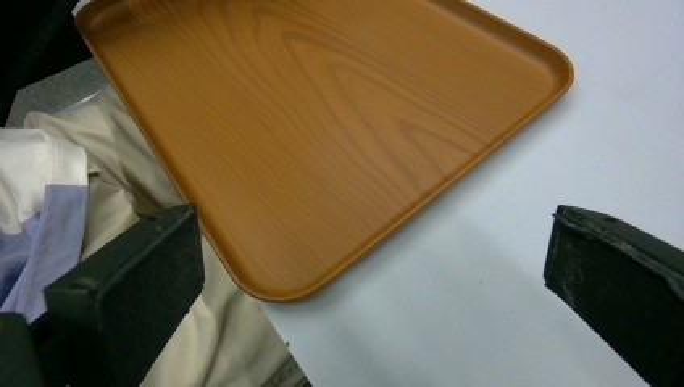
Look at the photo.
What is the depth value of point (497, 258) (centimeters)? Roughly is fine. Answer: about 19 centimeters
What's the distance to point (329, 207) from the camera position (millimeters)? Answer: about 212 millimeters
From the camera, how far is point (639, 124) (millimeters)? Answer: about 224 millimeters
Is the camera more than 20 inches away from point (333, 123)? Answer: no
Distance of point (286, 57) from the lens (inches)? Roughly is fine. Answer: about 11 inches
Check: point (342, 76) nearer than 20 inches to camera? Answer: yes
